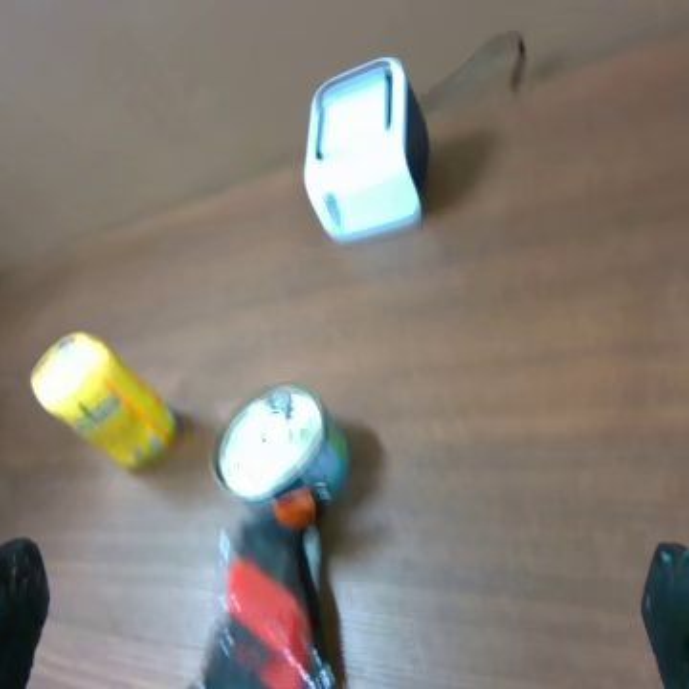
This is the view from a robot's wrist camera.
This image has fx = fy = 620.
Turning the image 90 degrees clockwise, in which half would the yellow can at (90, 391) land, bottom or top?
top
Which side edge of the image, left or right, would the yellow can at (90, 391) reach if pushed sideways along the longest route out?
right
